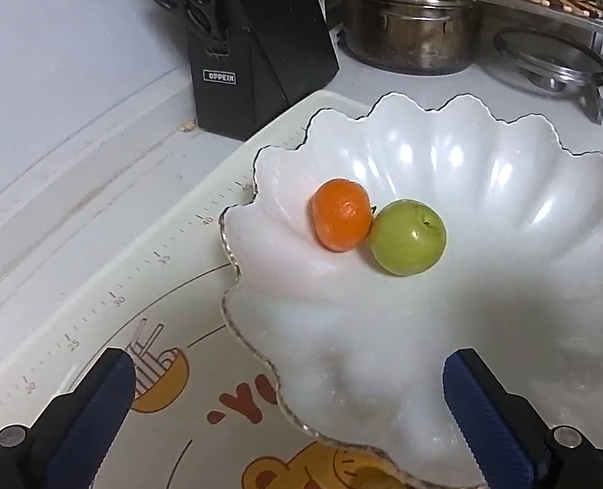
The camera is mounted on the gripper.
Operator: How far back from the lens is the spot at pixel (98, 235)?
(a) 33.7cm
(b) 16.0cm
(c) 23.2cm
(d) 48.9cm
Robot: a
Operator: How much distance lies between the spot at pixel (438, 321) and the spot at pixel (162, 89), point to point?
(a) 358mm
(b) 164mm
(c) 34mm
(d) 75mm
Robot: a
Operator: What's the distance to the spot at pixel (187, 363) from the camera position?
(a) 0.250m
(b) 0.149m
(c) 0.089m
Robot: a
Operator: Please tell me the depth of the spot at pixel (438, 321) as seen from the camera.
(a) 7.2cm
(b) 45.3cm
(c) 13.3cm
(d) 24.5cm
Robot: d
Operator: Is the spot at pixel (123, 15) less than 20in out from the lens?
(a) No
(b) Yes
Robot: b
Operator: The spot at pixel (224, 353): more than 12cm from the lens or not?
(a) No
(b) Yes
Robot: b
